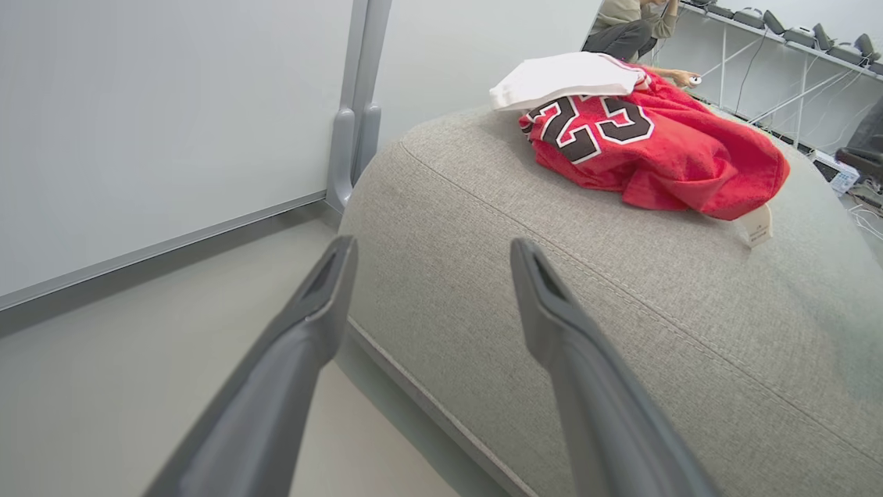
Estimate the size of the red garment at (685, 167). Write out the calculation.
Real span ≈ 18.5 cm
Edges: (559, 98), (757, 207)
Span in the image = √((757 − 559)² + (207 − 98)²) = 226 px
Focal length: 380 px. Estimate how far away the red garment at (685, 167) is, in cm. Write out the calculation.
Depth = focal length × real span ÷ span in the image = 380 × 18.5 ÷ 226 = 31.1 cm
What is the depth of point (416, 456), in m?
0.455
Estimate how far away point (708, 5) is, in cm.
285.6
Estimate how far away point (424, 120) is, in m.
0.833
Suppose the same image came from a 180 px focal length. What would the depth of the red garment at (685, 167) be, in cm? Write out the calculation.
Depth = focal length × real span ÷ span in the image = 180 × 18.5 ÷ 226 = 14.7 cm
